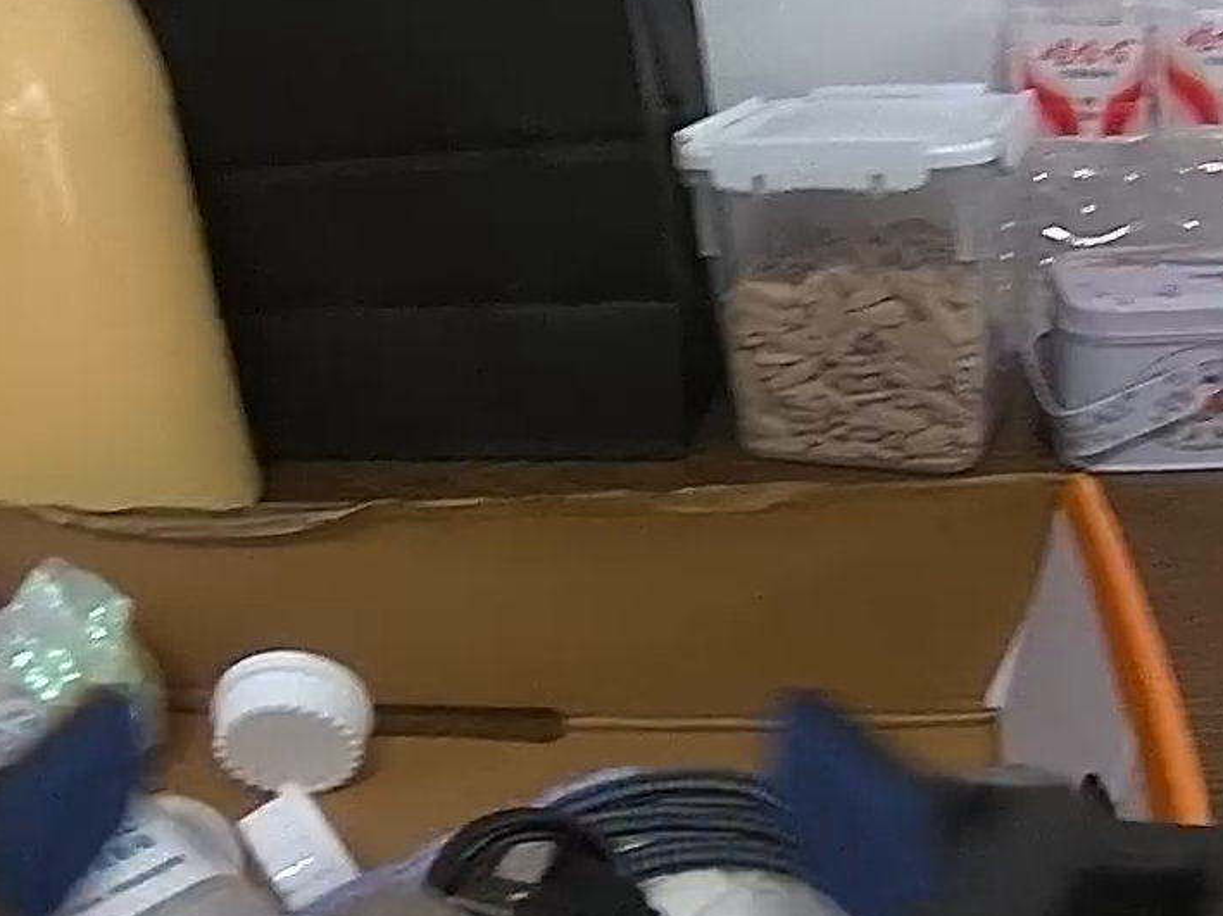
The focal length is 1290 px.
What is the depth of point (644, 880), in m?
0.20
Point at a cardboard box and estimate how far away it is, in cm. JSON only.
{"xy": [532, 642], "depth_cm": 33.4}
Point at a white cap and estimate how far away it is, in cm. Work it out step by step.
Position in the image: (292, 721)
Opposite edges: (211, 721), (371, 721)
Apparent span = 371 − 211 = 160 px
Physical span ≈ 4.1 cm
Distance from the camera = focal length × physical span ÷ apparent span = 1290 × 4.1 ÷ 160 = 33.1 cm
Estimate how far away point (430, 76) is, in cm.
48.4
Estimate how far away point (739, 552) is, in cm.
30.7
